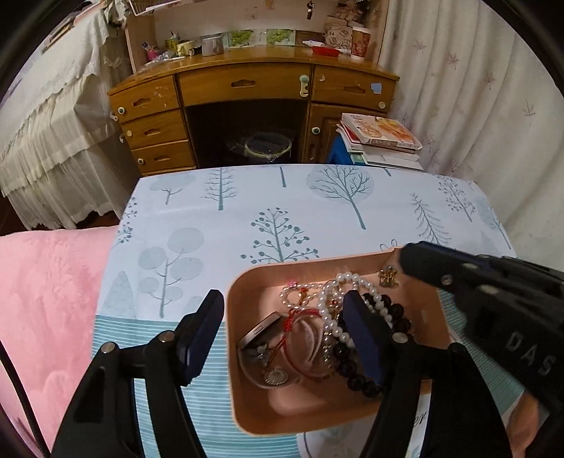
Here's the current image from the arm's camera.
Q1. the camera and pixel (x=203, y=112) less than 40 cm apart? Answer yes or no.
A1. no

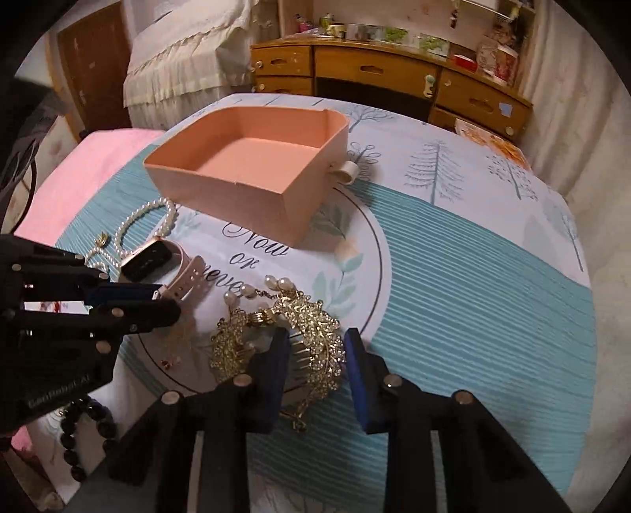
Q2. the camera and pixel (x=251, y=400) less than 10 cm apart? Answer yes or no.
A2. yes

